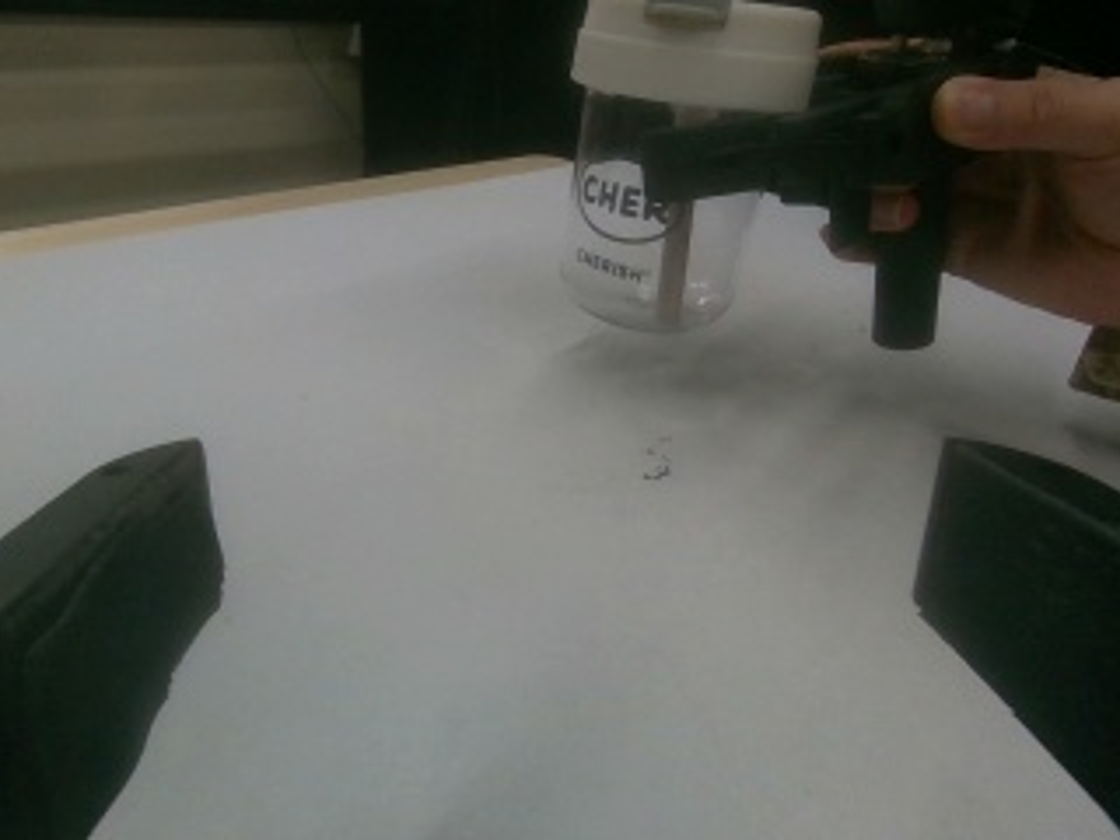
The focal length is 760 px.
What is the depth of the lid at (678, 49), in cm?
24.4
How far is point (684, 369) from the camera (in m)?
0.339
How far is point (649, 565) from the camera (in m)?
0.225
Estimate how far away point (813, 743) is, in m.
0.176
